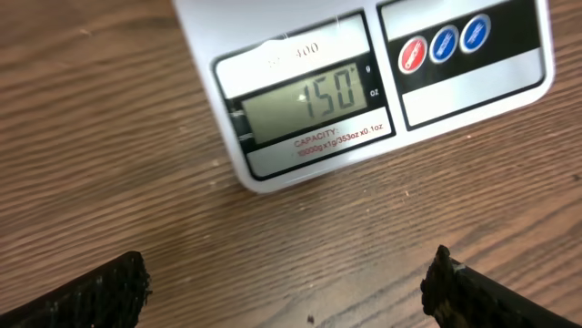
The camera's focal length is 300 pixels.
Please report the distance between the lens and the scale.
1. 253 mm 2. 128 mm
2
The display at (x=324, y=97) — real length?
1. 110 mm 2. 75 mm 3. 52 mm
3
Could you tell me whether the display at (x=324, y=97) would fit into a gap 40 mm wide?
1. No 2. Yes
2
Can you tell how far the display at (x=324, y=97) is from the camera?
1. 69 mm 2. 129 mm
2
